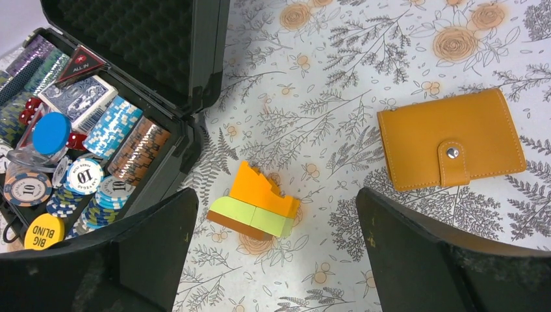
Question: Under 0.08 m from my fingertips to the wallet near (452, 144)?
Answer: No

